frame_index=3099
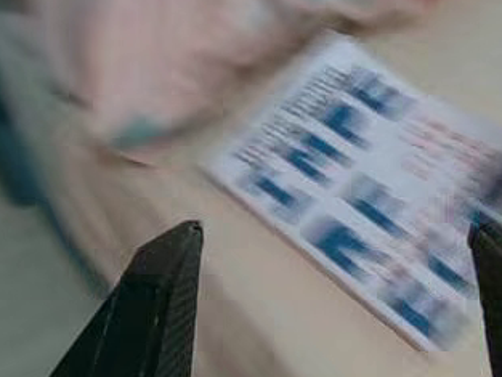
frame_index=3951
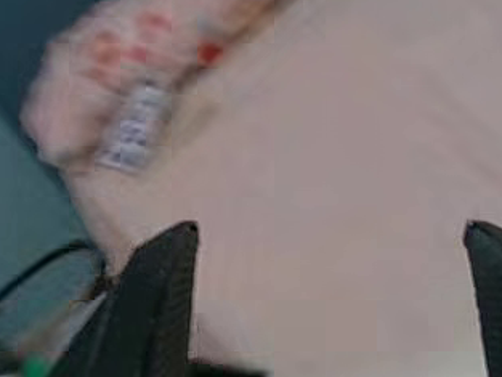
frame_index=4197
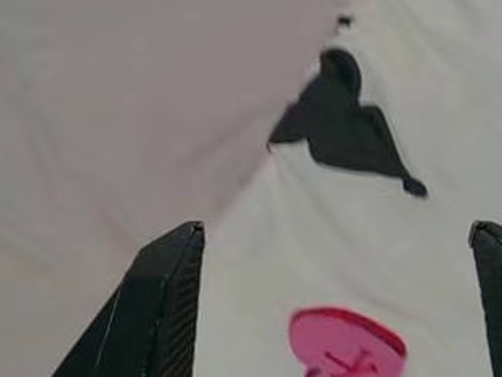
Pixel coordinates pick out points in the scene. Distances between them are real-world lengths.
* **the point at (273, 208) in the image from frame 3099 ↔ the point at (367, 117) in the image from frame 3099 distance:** 9.2 cm
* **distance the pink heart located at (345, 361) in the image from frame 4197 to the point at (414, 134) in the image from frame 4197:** 18.5 cm
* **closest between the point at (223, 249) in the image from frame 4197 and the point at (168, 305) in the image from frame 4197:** the point at (168, 305) in the image from frame 4197
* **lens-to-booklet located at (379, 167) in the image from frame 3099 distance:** 42.6 cm
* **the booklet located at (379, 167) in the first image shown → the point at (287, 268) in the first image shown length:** 9.1 cm
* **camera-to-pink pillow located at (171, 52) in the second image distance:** 103.4 cm
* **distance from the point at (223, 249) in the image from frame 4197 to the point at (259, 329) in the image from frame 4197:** 6.4 cm
